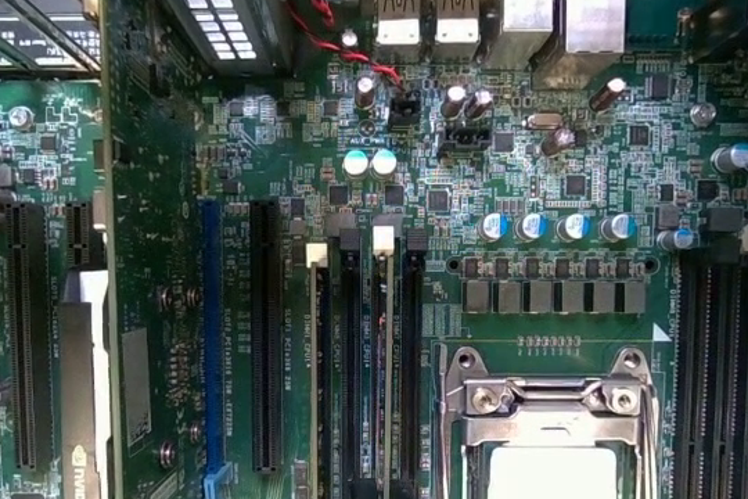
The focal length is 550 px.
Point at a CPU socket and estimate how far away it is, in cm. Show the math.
Pixel: (549, 460)
Endpoints: (440, 462), (658, 464)
Apparent size = sqrt((658 - 440)**2 + (464 - 462)**2) = 218 px
True size ~ 7.3 cm
Distance from the camera = focal length * true size / apparent size = 550 * 7.3 / 218 = 18.4 cm
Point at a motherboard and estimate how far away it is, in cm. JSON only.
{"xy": [564, 185], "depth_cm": 18.2}
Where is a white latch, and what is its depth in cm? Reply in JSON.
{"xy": [383, 239], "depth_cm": 16.5}
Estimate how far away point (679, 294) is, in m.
0.183
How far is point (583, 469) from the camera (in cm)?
18.1
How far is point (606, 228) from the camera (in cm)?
17.9
